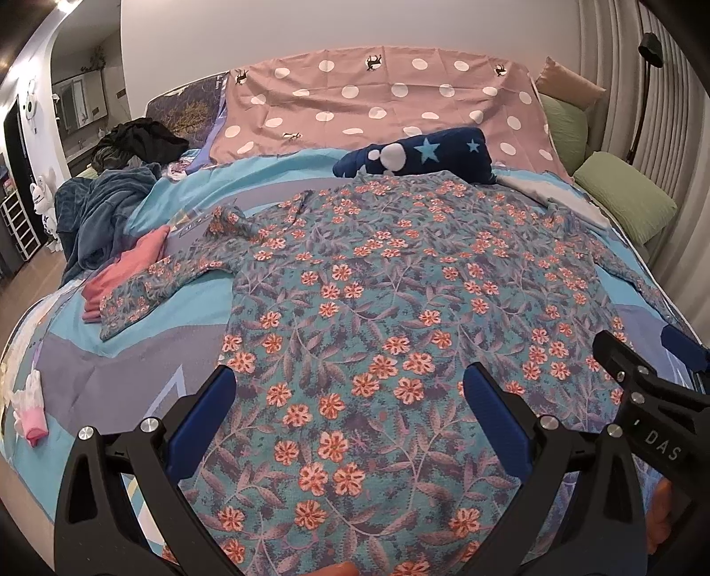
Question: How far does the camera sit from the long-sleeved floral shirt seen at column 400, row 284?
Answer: 25.2 cm

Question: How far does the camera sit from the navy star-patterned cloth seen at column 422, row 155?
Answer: 48.7 cm

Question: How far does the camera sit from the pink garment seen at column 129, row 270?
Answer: 42.4 cm

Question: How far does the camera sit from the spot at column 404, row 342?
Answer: 20.5 cm

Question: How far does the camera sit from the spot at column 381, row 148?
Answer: 53.8 cm

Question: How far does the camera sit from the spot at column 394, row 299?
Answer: 23.8 cm

